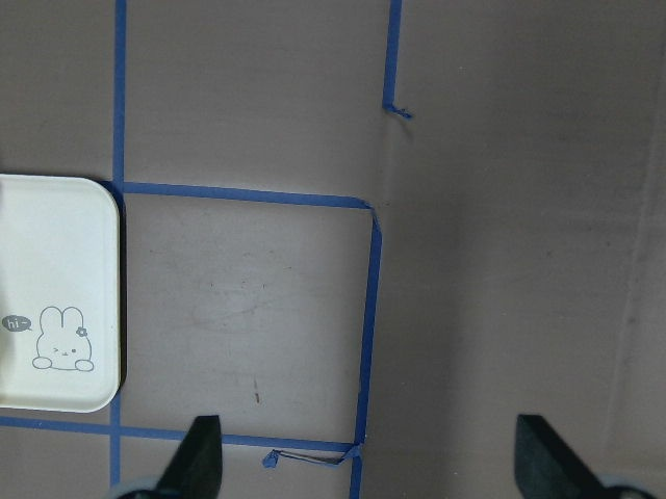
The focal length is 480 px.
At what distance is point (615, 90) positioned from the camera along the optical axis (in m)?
0.425

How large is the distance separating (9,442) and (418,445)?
1.336 ft

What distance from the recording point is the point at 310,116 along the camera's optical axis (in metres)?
0.432

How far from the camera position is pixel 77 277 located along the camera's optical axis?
454 millimetres

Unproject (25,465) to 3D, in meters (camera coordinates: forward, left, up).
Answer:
(0.483, 0.312, -0.215)

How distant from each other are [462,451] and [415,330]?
0.132 metres

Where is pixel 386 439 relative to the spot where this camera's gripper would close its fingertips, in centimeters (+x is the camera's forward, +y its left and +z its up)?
(31.2, -3.7, -12.7)

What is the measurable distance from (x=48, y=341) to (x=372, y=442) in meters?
0.328

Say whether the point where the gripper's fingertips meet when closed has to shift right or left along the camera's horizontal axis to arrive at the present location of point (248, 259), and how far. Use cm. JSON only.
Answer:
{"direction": "left", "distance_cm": 9.4}

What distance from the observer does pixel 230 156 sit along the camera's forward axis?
1.437 ft

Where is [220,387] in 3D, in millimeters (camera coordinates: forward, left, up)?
(468, 112, -132)

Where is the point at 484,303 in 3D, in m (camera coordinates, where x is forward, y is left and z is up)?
(0.452, -0.139, -0.048)

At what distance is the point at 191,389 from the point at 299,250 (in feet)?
0.568

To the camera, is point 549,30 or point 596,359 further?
point 596,359

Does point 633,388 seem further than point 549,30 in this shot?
Yes

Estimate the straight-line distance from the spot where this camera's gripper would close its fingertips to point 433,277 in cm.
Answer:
30.2

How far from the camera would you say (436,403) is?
0.467m

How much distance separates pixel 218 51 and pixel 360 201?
0.599 ft

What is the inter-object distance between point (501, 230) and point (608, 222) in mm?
98

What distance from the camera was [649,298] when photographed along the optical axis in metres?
0.450

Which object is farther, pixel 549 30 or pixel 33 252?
pixel 33 252

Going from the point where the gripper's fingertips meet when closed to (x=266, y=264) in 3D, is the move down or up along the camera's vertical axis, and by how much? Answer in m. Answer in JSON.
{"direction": "up", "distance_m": 0.045}

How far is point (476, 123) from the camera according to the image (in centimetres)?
43.0

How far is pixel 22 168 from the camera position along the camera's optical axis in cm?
44.2

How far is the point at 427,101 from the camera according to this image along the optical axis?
429 millimetres
